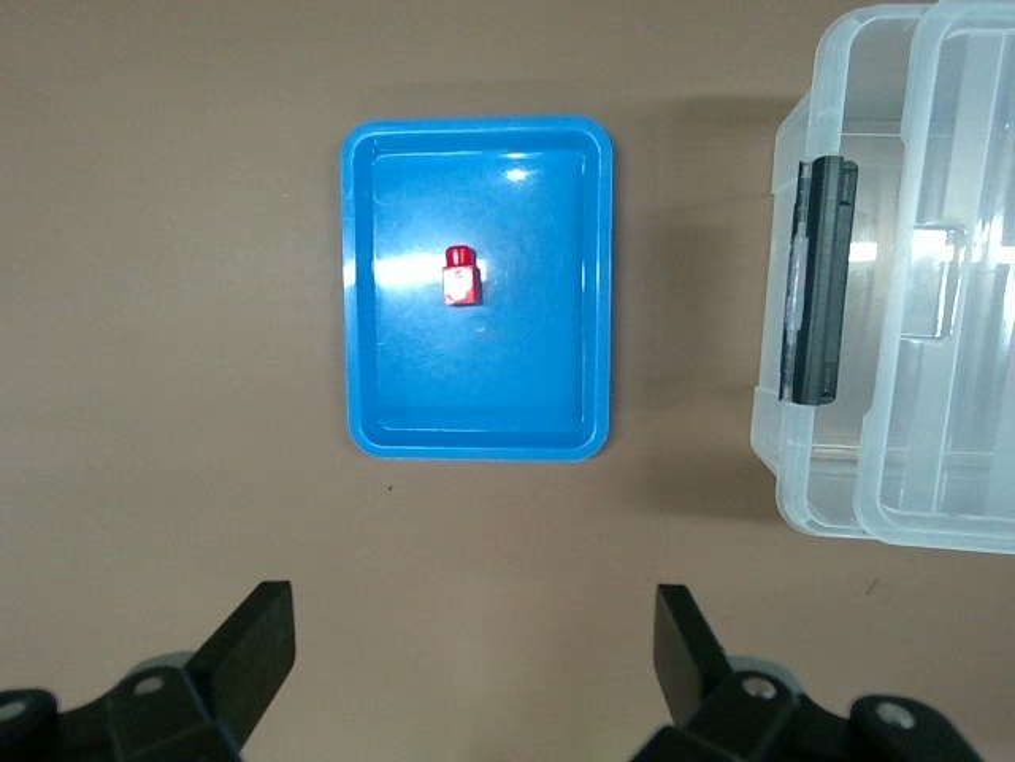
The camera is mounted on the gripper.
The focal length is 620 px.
The span of the blue tray @ (495,380) from edge to edge is 26.4 centimetres.
The camera sees the blue tray @ (495,380) at a depth of 64.6 centimetres.
The small bright red plastic block @ (460,273) sits 60.4 centimetres from the camera.
